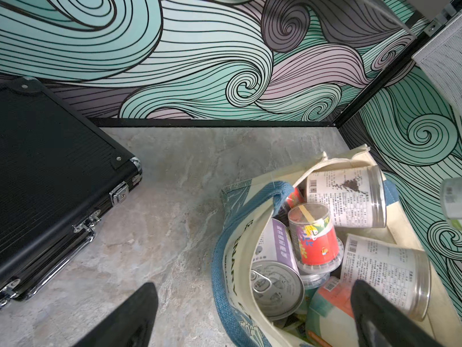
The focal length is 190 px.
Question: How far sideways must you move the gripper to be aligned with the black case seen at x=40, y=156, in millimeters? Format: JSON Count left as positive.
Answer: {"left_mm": 278}

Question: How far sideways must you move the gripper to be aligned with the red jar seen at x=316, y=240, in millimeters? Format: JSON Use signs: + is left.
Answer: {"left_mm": -77}

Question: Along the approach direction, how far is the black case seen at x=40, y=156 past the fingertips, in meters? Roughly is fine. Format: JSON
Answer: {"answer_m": 0.17}

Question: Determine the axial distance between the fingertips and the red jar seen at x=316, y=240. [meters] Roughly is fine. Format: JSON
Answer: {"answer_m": 0.12}

